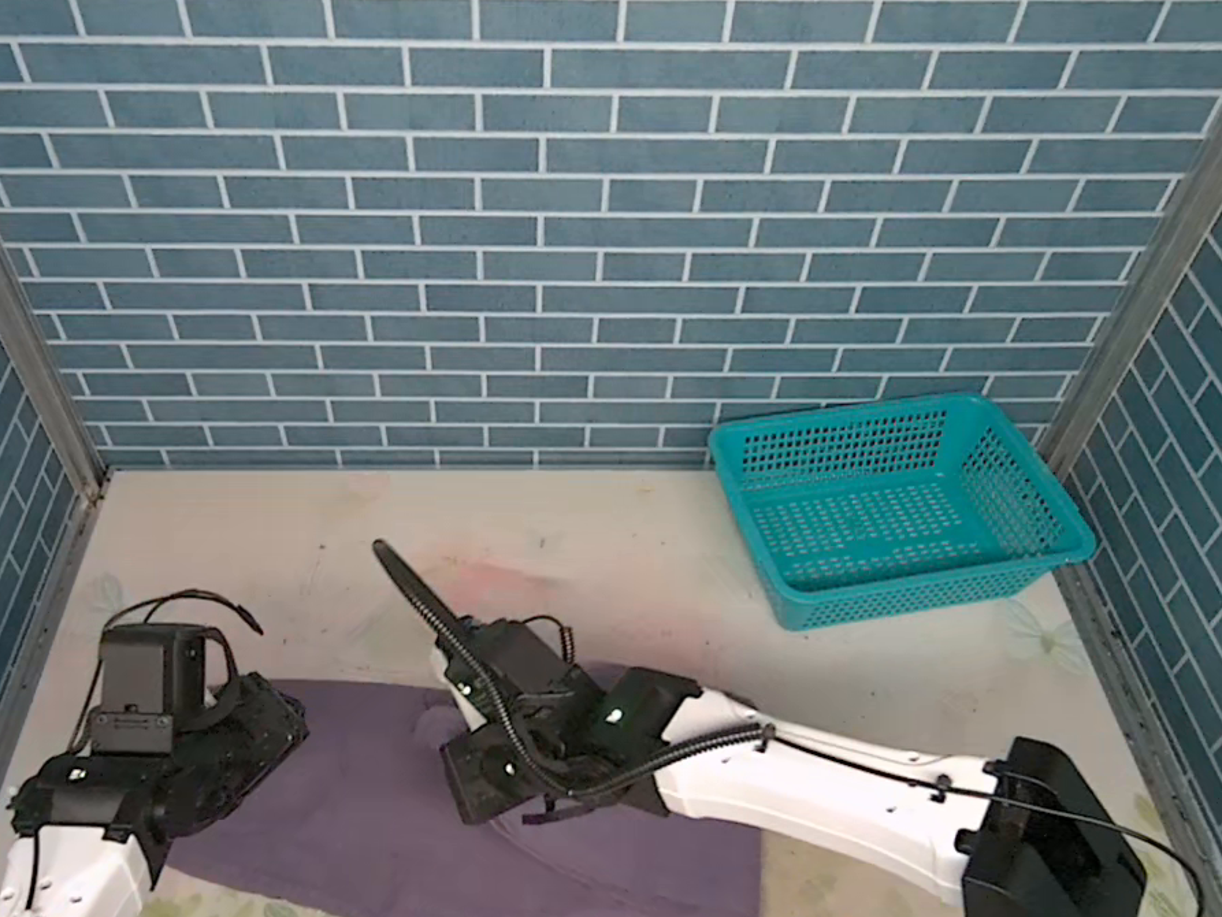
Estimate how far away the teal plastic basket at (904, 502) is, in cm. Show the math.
True size ≈ 33.2 cm
Opposite edges: (750, 528), (1057, 477)
Size in pixels = √((1057 − 750)² + (528 − 477)²) = 311 px
Focal length ≈ 1010 px
Distance = focal length × true size ÷ size in pixels = 1010 × 33.2 ÷ 311 = 107.8 cm
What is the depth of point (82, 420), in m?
1.208
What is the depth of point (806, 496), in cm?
120.9
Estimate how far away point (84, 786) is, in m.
0.560
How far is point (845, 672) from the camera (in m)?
1.087
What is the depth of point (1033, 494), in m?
1.104
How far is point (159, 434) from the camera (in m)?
1.233
